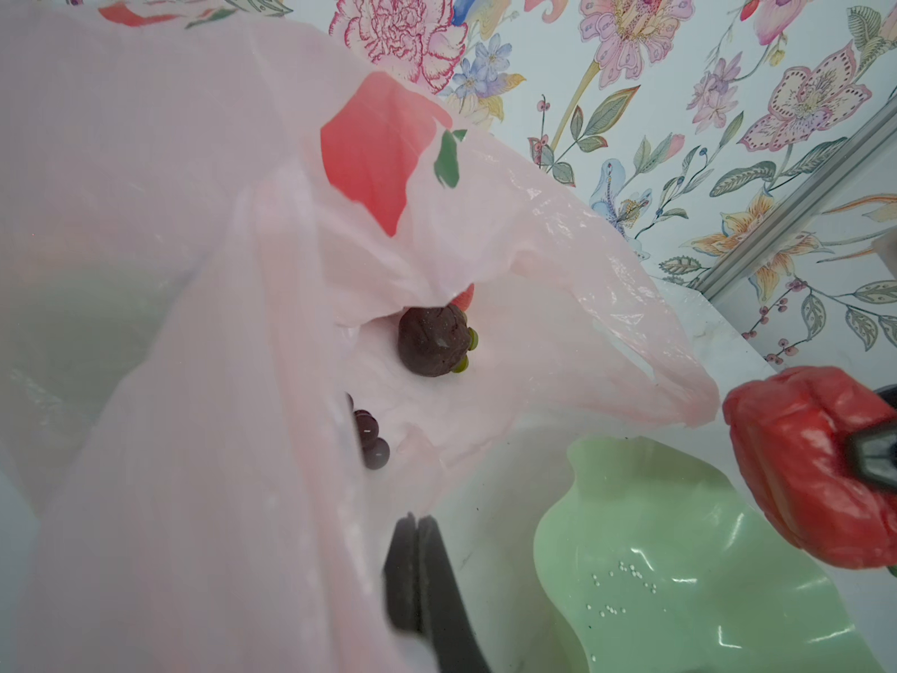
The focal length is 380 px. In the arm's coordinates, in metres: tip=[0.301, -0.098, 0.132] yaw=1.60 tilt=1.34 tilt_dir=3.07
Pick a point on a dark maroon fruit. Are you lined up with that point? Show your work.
Dark maroon fruit: pixel (431, 335)
Spot straight below the gripper: (312, 654)
Offset right in the image ~ 0.046 m
Offset up in the image ~ 0.172 m
Image right, in the arm's axes = (cos(yaw), sin(yaw)) = (cos(1.60), sin(1.60)) = (-0.029, 1.000)
Image up, in the arm's axes = (-sin(yaw), cos(yaw)) = (-1.000, -0.029)
Move = offset right * image right + offset up * image up = 0.046 * (-0.029, 1.000) + 0.172 * (-1.000, -0.029) = (-0.173, 0.041) m
Target = tip + move = (0.301, -0.098) + (-0.173, 0.041) = (0.128, -0.057) m
Distance to move = sqrt((-0.173)**2 + 0.041**2) = 0.178 m
Lined up (within 0.02 m)? 0.178 >= 0.02, so no
